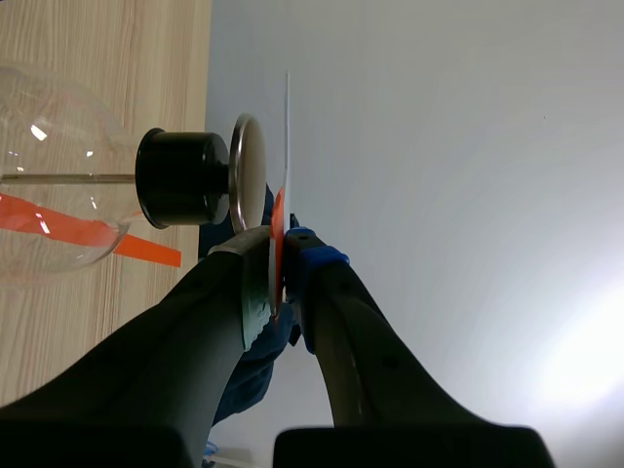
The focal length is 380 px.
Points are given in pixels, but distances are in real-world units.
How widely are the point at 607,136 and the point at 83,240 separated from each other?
1.264m

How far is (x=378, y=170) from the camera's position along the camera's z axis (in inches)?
43.21

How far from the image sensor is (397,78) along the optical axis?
97.2 centimetres

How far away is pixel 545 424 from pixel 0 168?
2183 millimetres

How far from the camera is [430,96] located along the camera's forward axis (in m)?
0.994

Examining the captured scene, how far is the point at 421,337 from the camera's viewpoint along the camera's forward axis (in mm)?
1454

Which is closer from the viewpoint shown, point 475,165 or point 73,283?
point 73,283

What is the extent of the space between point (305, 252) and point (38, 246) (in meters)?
0.228

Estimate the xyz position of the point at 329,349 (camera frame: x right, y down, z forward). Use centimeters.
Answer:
(0.3, 2.7, 8.9)

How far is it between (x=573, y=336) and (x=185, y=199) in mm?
1693

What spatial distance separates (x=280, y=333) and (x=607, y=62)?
1.043 meters

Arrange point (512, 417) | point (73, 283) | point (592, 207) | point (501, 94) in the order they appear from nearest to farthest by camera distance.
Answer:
point (73, 283) < point (501, 94) < point (592, 207) < point (512, 417)

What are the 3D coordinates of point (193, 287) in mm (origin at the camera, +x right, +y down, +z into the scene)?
(-28, 13, 86)

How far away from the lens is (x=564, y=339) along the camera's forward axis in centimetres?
143.7

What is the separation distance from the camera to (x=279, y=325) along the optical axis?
23.26 inches

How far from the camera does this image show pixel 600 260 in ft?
4.067

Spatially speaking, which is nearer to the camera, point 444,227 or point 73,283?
point 73,283

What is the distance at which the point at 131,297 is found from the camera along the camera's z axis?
36.3cm

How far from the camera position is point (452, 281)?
1302mm

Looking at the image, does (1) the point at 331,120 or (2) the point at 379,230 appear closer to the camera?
(1) the point at 331,120

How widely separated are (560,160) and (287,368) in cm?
121.7

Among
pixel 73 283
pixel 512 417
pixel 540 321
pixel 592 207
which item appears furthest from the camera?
pixel 512 417

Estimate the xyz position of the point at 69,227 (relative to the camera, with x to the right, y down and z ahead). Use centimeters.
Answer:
(-18.2, -0.3, 27.6)
